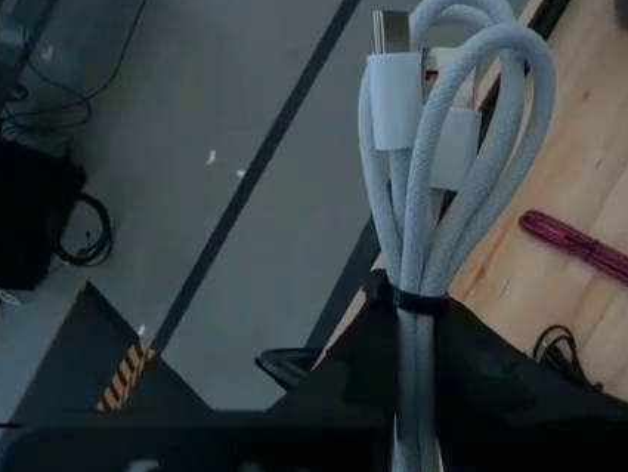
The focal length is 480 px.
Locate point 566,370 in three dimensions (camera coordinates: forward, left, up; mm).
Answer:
(401, -225, -120)

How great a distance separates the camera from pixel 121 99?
2.38 metres

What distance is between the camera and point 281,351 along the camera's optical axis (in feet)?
1.87

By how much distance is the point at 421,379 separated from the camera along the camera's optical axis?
88 millimetres

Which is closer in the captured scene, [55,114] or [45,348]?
[45,348]

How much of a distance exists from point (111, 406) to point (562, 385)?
7.193 ft

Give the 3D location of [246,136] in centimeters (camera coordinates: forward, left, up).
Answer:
(189.6, 25.6, 38.2)

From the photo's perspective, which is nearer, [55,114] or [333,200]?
[333,200]

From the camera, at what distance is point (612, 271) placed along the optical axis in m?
0.39

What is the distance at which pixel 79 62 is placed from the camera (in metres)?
2.63

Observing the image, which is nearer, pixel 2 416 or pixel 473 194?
pixel 473 194

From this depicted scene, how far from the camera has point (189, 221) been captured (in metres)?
1.96

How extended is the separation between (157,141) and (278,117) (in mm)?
646

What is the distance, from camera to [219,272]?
1822 mm

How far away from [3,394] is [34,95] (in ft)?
4.99

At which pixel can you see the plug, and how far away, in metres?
[389, 36], 0.097 metres

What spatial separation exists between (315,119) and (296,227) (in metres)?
0.40

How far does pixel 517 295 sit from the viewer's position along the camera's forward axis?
17.34 inches
